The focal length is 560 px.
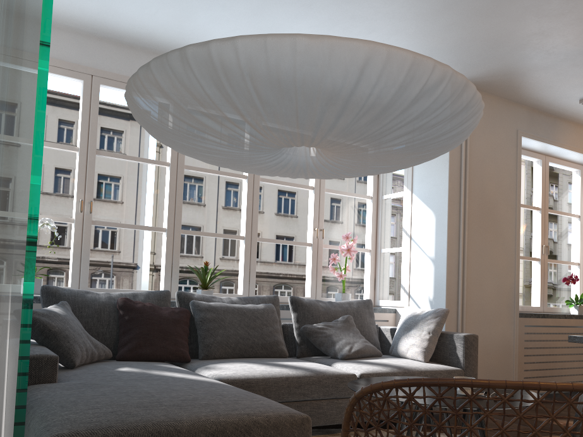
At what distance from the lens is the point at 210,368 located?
3.25 m

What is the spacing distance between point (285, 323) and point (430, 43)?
238 centimetres

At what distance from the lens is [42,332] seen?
9.67ft

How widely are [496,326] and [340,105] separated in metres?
3.76

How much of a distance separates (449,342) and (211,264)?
50.9 metres

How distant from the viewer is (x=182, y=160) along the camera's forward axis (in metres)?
4.62

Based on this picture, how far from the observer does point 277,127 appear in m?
2.03

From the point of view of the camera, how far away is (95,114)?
4.30m

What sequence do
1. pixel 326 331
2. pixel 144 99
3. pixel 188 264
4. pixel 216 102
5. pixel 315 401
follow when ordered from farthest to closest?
1. pixel 188 264
2. pixel 326 331
3. pixel 315 401
4. pixel 144 99
5. pixel 216 102

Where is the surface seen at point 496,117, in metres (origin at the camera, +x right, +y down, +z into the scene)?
(1.89, -0.93, 5.21)

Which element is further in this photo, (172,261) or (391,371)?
(172,261)

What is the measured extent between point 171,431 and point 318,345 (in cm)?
231

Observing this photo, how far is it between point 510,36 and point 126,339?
3.36m

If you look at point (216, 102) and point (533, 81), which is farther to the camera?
point (533, 81)

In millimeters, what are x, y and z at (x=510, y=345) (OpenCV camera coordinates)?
(2022, 1170, 5027)

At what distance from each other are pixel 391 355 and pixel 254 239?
1.53m

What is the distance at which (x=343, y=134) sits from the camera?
2063mm

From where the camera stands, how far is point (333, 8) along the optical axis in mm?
3838

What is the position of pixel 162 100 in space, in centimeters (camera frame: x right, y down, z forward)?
(-46, -41, 204)

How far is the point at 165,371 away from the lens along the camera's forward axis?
2.96 metres

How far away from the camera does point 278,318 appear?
405 centimetres

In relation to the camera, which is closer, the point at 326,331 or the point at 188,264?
the point at 326,331

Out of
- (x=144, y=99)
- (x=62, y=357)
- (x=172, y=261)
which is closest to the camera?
(x=144, y=99)
